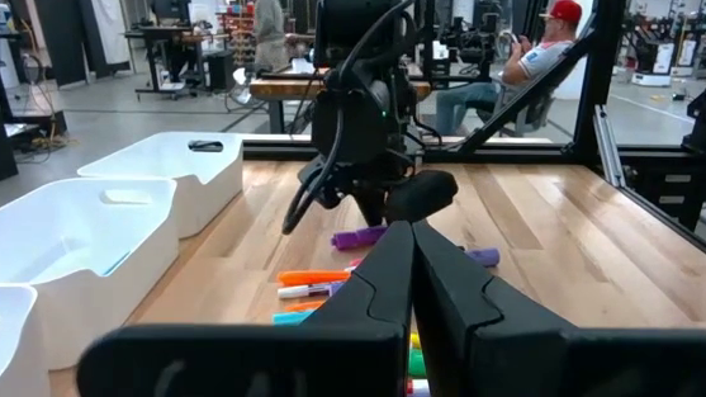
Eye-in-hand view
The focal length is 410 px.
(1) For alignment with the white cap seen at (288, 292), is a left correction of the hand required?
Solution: yes
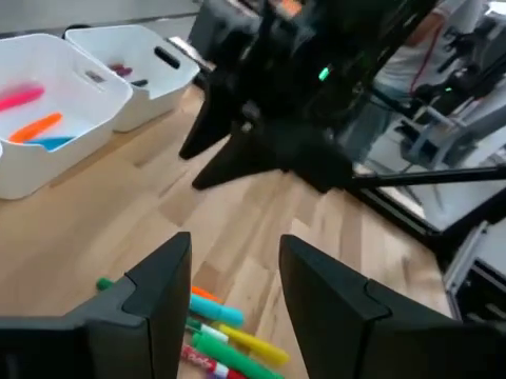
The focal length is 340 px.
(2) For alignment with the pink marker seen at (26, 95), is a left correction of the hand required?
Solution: yes
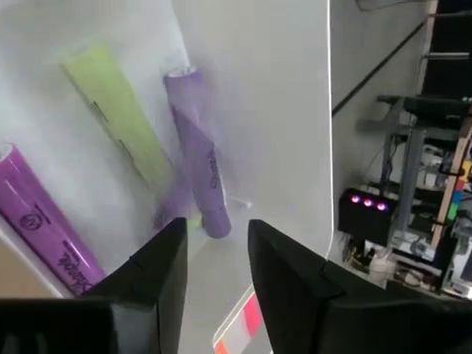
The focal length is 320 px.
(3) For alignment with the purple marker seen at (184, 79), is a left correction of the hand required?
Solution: yes
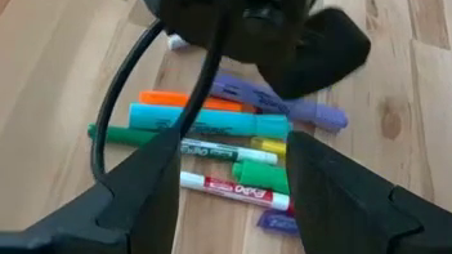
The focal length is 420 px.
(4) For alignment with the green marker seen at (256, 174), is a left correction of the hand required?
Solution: no
